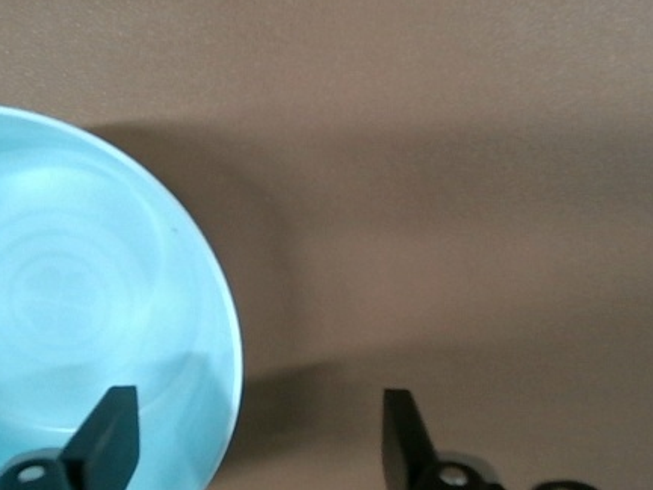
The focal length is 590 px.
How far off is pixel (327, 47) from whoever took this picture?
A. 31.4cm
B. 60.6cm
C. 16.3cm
C. 16.3cm
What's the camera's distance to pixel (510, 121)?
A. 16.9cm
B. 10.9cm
A. 16.9cm
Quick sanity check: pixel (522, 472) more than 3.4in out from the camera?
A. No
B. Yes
B. Yes
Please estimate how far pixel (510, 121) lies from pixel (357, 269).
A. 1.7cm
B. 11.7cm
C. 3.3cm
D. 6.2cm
D. 6.2cm
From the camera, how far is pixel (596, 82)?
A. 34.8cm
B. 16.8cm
B. 16.8cm
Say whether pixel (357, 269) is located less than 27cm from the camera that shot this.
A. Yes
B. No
A. Yes
